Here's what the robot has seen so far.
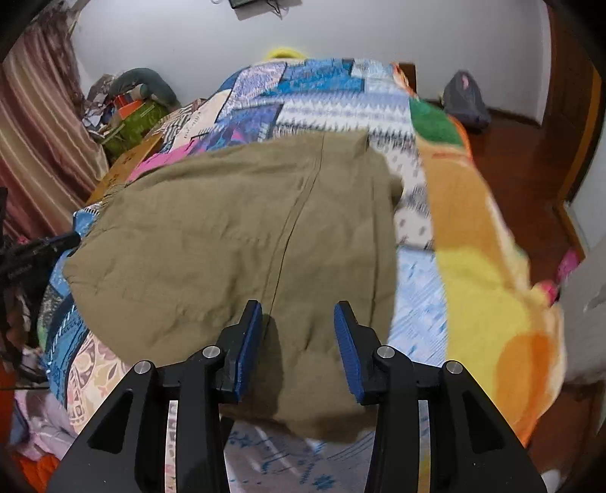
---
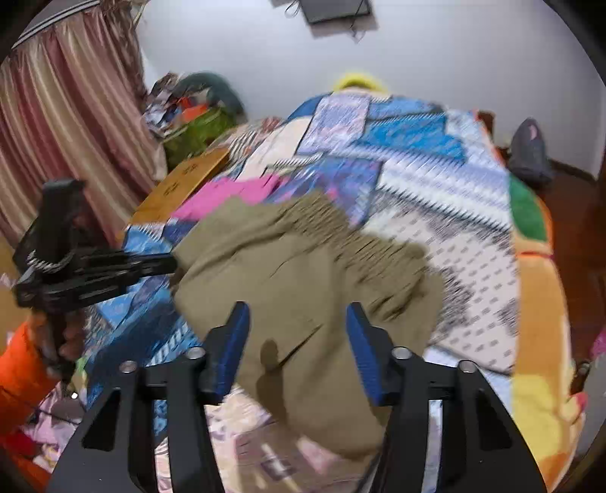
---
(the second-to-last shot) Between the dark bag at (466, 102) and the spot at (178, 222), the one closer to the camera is the spot at (178, 222).
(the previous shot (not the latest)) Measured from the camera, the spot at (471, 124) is 96.7 centimeters away.
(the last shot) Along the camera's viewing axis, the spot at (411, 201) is 30.6 centimeters out.
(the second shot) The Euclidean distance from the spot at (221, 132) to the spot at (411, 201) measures 170.9 centimeters.
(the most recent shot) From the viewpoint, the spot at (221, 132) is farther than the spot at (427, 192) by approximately 127.8 centimeters.
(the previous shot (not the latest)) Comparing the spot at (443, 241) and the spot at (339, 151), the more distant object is the spot at (339, 151).
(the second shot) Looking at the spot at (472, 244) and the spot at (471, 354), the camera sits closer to the spot at (471, 354).
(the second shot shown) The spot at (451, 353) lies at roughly 16.7 centimeters from the camera.
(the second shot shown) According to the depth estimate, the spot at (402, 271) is 17.9 centimeters from the camera.
